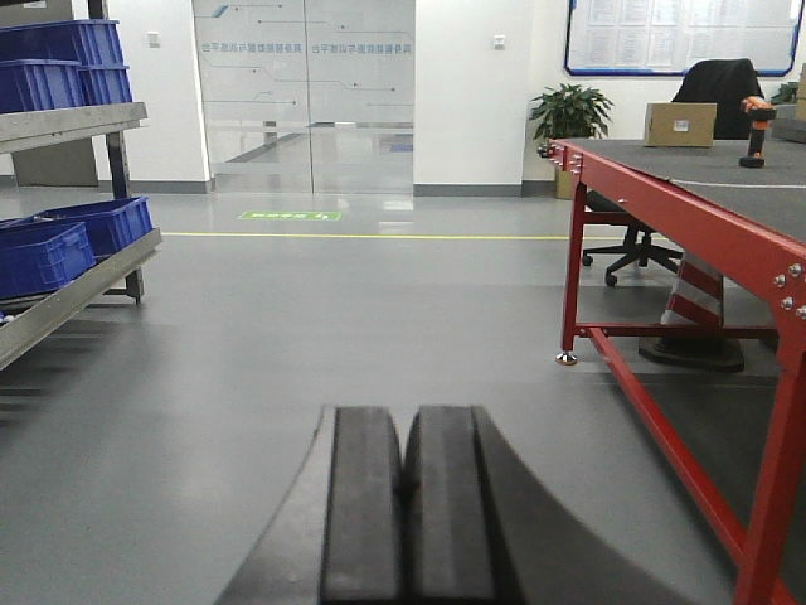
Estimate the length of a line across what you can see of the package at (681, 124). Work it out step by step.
Actual span: about 24.3 cm
Edge pixels: (645, 123), (713, 125)
Span in pixels = sqrt((713 - 645)^2 + (125 - 123)^2) = 68 px
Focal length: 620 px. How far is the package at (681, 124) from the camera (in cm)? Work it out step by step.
Depth = focal length * actual span / span in pixels = 620 * 24.3 / 68 = 221.6 cm
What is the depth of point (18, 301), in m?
1.927
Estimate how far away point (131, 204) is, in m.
2.517
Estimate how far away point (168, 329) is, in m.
2.569
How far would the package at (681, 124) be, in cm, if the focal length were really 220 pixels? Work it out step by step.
Depth = focal length * actual span / span in pixels = 220 * 24.3 / 68 = 78.6 cm
